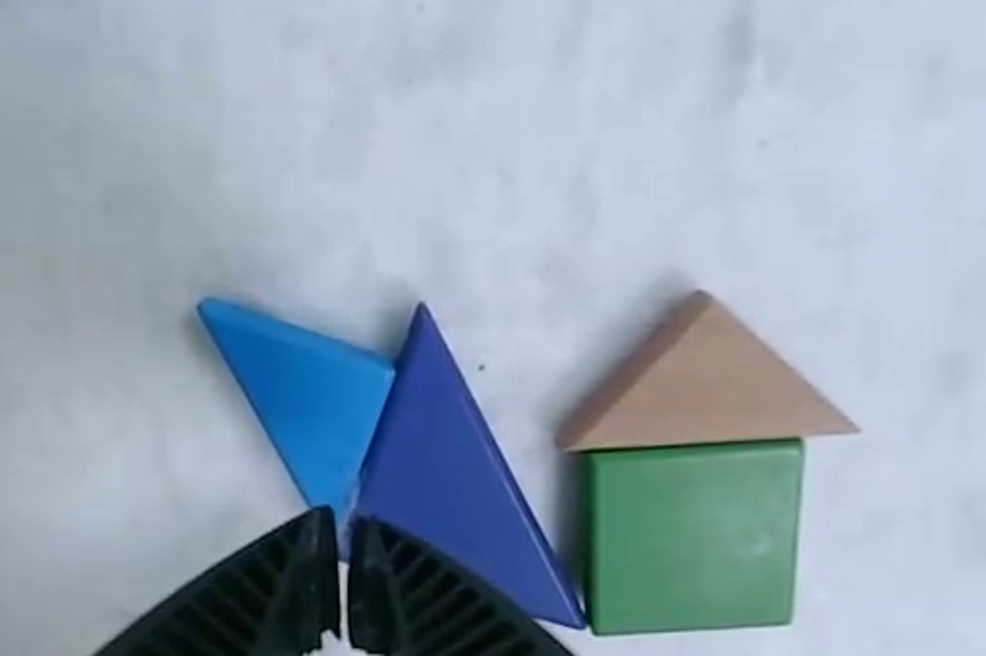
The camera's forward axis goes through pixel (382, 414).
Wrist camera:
Using the camera axes x right, y down, z forward, what are the x, y, z coordinates of the green square in mm?
(53, 19, 149)
